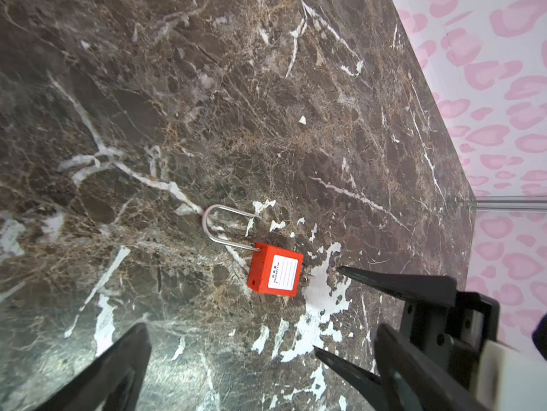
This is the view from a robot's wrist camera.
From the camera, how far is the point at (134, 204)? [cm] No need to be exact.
From the lens, the point at (134, 204) is about 15 cm away.

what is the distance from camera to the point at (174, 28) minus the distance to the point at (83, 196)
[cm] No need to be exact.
Compared with the point at (83, 196), the point at (174, 28) is farther from the lens by 3 cm.

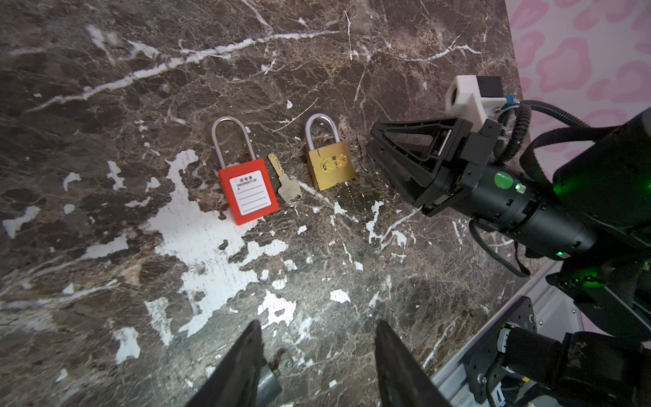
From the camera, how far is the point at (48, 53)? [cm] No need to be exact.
From the lens, the point at (48, 53) is about 16 cm away.

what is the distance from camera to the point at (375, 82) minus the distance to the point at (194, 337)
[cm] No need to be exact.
Compared with the point at (194, 337), the point at (375, 82) is farther from the lens by 10 cm.

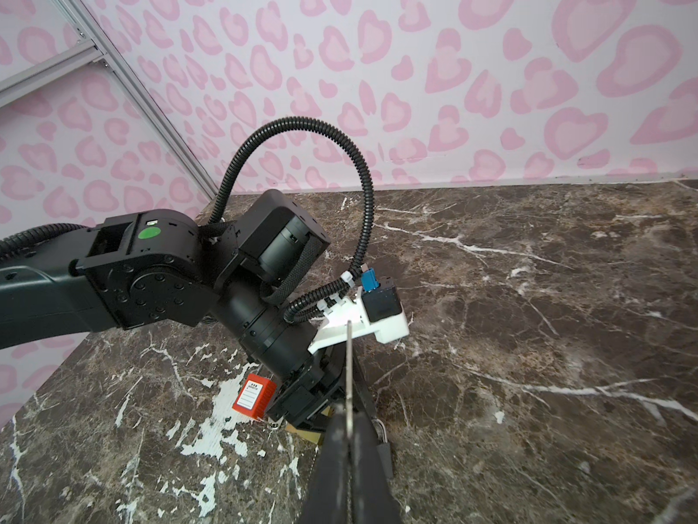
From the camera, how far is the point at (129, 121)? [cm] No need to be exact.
From the lens, the point at (129, 121) is about 74 cm away.

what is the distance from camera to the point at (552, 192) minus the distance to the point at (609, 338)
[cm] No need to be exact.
Compared with the point at (609, 338), the point at (552, 192) is farther from the lens by 14 cm.

